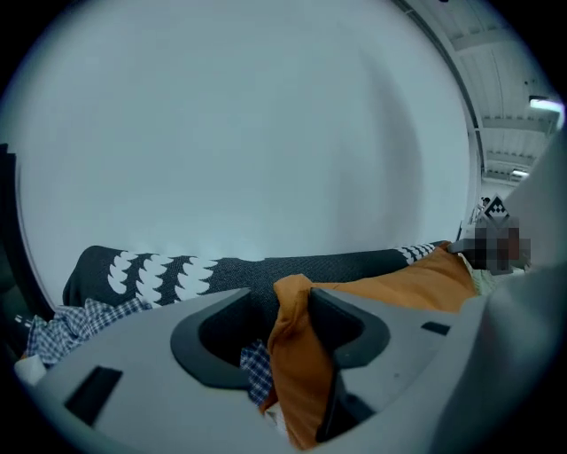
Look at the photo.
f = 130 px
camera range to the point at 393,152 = 24.9 centimetres
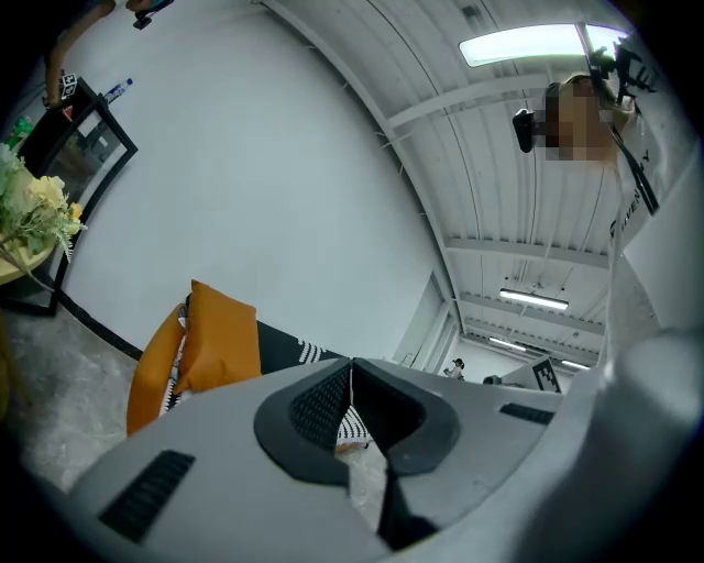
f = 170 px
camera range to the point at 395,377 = 8.1 centimetres
